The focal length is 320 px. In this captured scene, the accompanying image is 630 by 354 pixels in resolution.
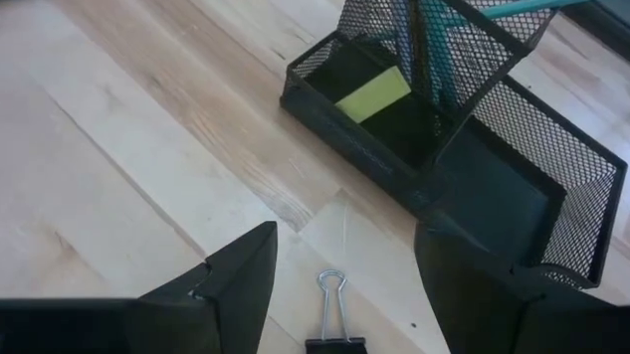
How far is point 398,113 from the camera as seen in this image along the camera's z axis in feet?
0.729

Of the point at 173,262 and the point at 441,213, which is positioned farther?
the point at 441,213

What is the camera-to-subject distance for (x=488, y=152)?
9.94 inches

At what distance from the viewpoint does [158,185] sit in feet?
0.624

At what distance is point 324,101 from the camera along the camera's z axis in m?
0.203

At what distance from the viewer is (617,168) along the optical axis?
0.211 metres

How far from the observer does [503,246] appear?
22.0cm

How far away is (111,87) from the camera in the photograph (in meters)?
0.209

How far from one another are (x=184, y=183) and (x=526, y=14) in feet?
0.723

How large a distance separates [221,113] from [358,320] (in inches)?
6.17

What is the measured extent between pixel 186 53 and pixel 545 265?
0.265 metres

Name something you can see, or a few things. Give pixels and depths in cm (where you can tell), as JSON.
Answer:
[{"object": "black binder clip", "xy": [333, 318], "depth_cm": 18.0}, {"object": "mesh organizer", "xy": [464, 147]}]

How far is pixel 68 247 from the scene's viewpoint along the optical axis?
16.7 centimetres

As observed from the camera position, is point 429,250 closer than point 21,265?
Yes

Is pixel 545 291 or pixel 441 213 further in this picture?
pixel 441 213

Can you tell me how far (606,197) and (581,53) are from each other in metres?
0.230

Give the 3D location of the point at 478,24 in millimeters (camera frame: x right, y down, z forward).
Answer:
(84, -79, 165)

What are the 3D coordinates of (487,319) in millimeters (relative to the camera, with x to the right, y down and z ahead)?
(37, 31, 68)
